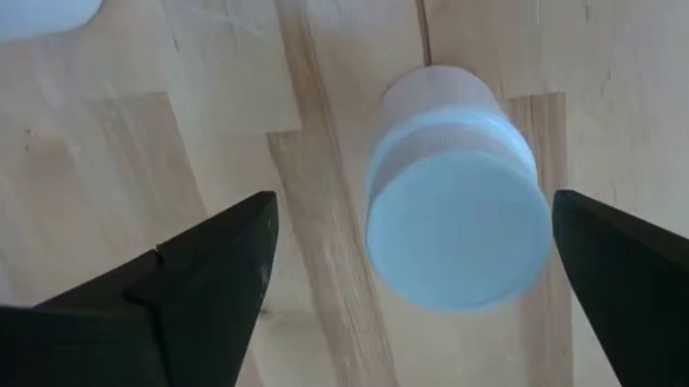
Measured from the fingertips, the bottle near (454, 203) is 3 centimeters away.
